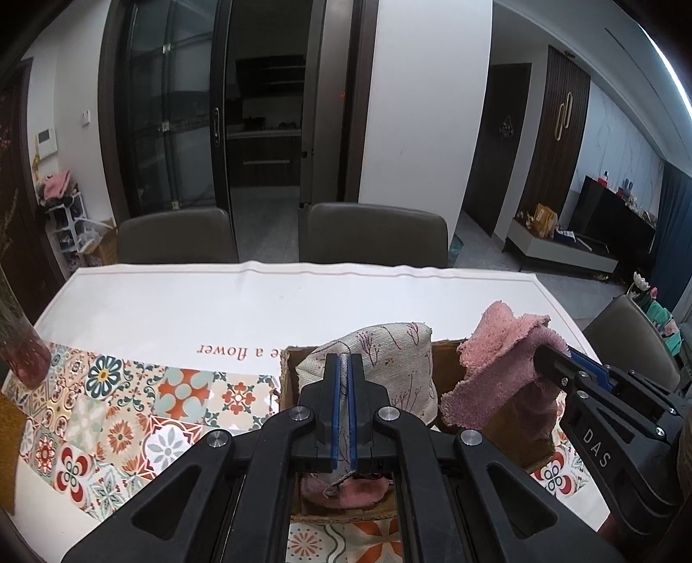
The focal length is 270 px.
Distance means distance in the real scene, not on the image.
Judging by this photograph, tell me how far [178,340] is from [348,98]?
4.180 ft

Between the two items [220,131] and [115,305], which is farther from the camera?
[220,131]

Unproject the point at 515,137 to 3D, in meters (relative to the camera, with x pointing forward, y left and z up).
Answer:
(2.022, -1.835, 1.671)

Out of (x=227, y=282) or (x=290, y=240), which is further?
(x=290, y=240)

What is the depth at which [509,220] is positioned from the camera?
7.595 ft

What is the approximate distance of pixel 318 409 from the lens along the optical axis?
0.081m

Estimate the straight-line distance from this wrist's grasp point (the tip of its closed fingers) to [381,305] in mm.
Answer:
400

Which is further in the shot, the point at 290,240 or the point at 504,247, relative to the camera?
the point at 504,247

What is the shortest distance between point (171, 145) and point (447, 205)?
163.8 cm

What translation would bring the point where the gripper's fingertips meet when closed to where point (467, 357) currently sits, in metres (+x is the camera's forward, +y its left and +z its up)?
(0.036, -0.087, -0.008)

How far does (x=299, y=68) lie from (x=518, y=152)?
2.665m

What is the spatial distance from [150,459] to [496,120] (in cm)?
376.0

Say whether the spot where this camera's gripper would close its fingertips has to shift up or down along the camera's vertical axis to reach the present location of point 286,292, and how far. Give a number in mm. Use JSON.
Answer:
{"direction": "up", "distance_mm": 39}

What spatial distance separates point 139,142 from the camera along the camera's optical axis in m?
1.058

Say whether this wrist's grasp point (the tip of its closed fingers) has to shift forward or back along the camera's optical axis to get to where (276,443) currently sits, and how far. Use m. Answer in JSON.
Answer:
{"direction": "back", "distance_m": 0.069}

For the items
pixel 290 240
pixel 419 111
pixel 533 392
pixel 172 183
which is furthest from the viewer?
pixel 290 240

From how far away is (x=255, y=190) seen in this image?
3120 mm

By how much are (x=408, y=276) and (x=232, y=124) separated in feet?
11.469

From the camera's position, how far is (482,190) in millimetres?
2821

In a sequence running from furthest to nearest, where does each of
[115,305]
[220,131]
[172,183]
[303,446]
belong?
[172,183] → [220,131] → [115,305] → [303,446]

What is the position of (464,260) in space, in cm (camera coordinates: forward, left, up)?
(221.3, -109.3, 30.3)

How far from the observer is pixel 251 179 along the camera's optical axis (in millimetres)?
3057

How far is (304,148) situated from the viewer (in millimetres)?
1379

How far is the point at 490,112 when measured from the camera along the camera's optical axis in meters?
2.393

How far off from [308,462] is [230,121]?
3.884 m

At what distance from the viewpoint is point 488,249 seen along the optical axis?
2.462 metres

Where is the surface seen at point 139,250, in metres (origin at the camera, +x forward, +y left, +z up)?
(0.560, 0.555, 0.121)
